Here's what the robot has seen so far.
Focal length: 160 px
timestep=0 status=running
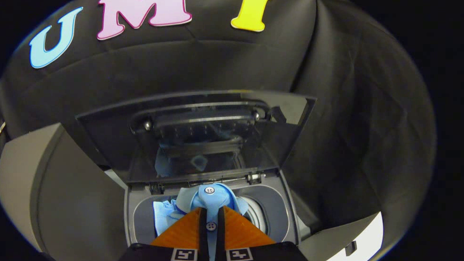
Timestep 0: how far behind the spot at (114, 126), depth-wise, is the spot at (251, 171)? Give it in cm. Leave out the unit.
16.6
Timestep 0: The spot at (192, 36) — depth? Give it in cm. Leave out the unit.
46.5
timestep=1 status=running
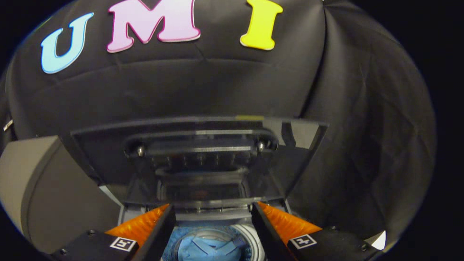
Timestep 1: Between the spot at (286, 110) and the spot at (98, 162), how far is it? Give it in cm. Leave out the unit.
79.2
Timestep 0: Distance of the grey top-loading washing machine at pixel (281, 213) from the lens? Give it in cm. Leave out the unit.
30.3
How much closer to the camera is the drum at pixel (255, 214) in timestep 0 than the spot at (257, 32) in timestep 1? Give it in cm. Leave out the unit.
14.0
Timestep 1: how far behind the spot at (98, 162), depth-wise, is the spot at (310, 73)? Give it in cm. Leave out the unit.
49.3
